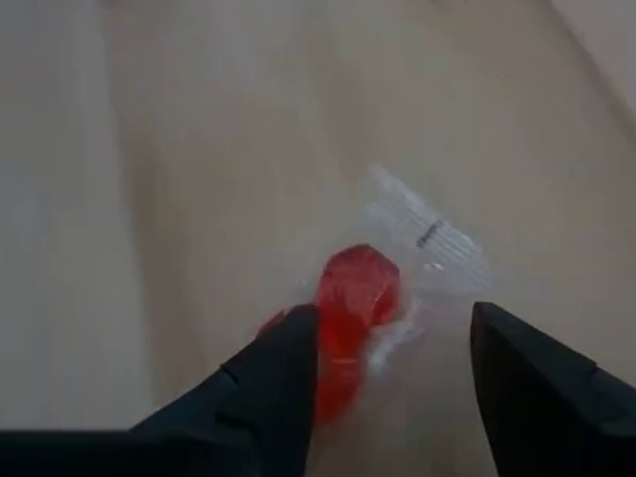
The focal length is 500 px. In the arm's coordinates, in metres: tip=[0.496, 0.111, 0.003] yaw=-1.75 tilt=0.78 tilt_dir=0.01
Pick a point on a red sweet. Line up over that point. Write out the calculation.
Red sweet: pixel (356, 302)
Going straight down, the gripper lands at: (387, 326)
Gap right in the picture ≈ -0.007 m
Gap up in the picture ≈ 0.005 m
Picture right, in the arm's axes = (cos(yaw), sin(yaw)) = (cos(-1.75), sin(-1.75)) = (-0.178, -0.984)
Picture up, in the arm's axes = (-sin(yaw), cos(yaw)) = (0.984, -0.178)
Move = gap right × picture right + gap up × picture up = -0.007 × (-0.178, -0.984) + 0.005 × (0.984, -0.178) = (0.006, 0.006) m
New position = tip + move = (0.496, 0.111) + (0.006, 0.006) = (0.502, 0.117) m
Distance to move = √(0.006² + 0.006²) = 0.008 m
Lined up before the move (within 0.02 m)? 0.008 < 0.02, so yes
